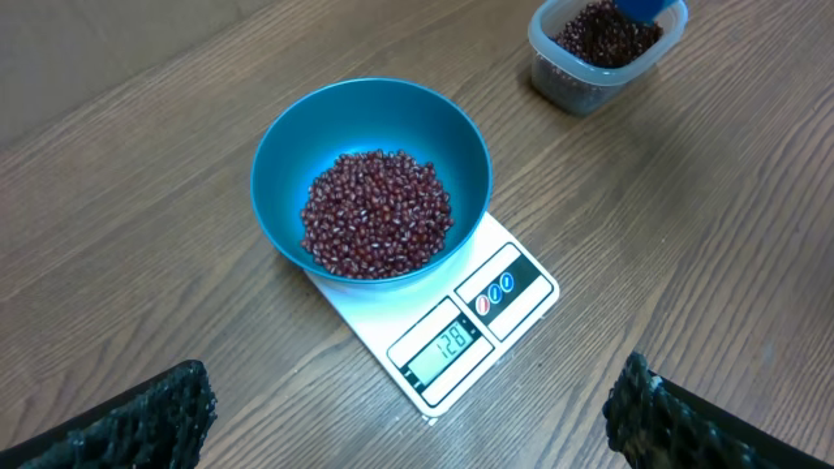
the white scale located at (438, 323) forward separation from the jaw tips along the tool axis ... 19.8 centimeters
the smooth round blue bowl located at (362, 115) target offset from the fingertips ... left: 4.7 centimeters, up: 0.7 centimeters, forward: 29.2 centimeters
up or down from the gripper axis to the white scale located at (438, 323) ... down
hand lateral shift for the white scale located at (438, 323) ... right: 1.5 centimeters
